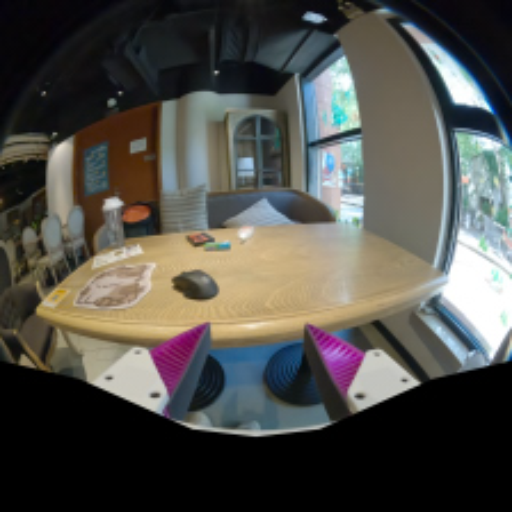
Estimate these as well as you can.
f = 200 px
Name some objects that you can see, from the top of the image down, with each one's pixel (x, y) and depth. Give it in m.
glass door cabinet: [257, 138]; 2.405 m
white plastic object: [108, 204]; 0.658 m
gray sofa: [298, 206]; 1.754 m
clear plastic bottle: [113, 206]; 0.670 m
striped pillow: [181, 211]; 1.606 m
striped pillow: [261, 213]; 1.635 m
white plastic object: [245, 232]; 0.765 m
white chair: [101, 241]; 1.208 m
white paper card: [131, 250]; 0.694 m
black computer mouse: [195, 284]; 0.392 m
white plastic object: [378, 378]; 0.069 m
white plastic object: [136, 378]; 0.069 m

